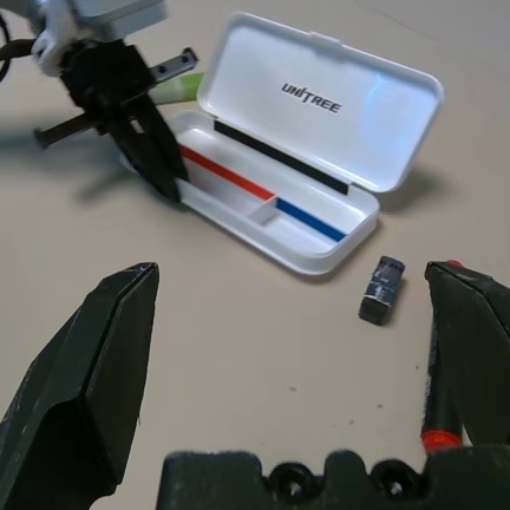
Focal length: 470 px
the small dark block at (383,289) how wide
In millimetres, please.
Around 18 millimetres across.
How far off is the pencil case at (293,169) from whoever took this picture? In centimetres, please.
About 36.4 centimetres from the camera.
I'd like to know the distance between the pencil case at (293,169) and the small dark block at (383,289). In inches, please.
Best guess: 5.4 inches.
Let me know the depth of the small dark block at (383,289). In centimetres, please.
Approximately 26.9 centimetres.
